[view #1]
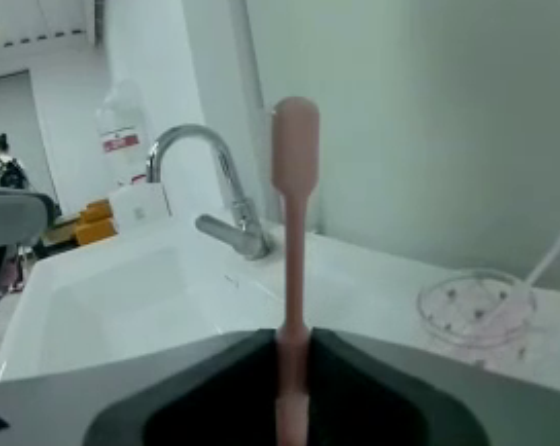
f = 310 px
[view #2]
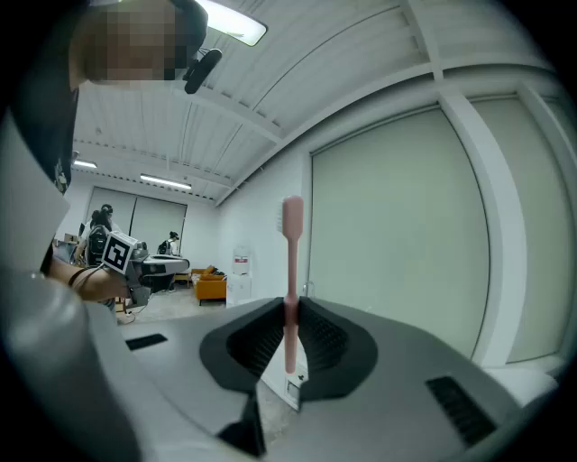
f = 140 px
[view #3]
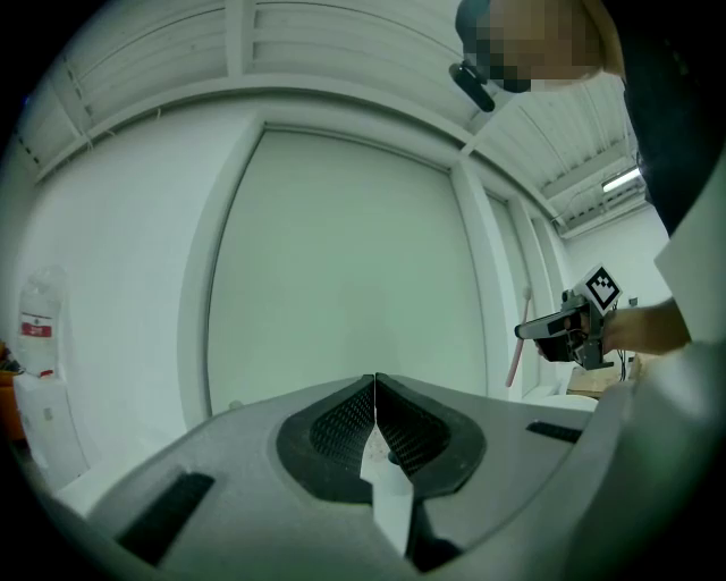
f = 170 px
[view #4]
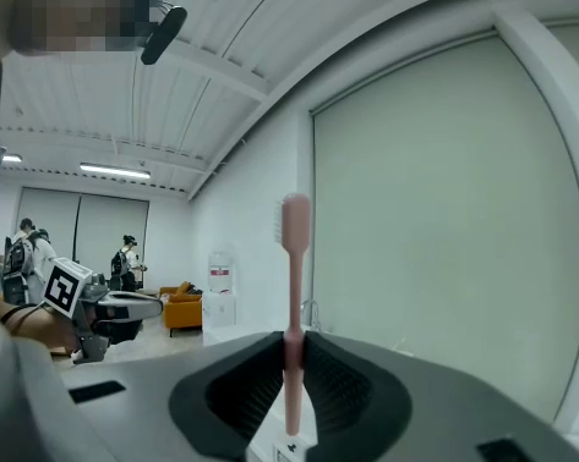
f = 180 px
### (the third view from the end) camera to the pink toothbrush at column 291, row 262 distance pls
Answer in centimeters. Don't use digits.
Ten centimetres

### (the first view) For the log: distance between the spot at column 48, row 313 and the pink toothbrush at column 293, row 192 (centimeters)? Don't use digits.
Sixty-five centimetres

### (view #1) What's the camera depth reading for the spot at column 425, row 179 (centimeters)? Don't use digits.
Forty-three centimetres

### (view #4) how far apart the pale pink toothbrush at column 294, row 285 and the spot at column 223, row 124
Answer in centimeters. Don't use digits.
Two hundred fifty-one centimetres

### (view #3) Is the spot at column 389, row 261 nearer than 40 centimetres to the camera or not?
No

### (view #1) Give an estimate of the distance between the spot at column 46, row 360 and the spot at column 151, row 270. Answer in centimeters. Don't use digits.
Twenty-nine centimetres

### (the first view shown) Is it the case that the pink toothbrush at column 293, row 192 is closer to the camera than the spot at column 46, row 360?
Yes

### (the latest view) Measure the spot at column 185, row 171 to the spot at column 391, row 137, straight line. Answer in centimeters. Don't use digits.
Three hundred forty-one centimetres

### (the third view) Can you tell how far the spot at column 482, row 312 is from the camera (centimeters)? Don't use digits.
One hundred seven centimetres

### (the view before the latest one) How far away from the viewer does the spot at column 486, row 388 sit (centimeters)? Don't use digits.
Ninety-four centimetres

